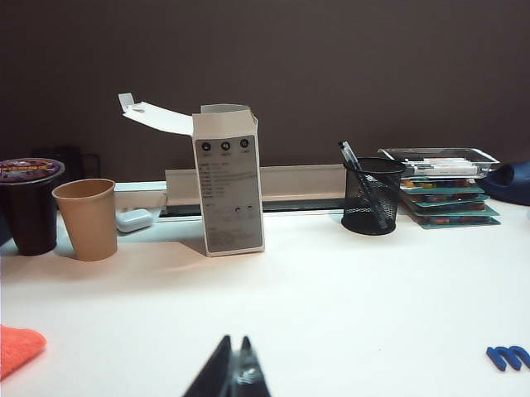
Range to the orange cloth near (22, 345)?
Maybe 0.331 metres.
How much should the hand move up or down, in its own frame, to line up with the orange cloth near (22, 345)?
It's 0.193 metres down.
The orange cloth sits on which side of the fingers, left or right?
The answer is left.
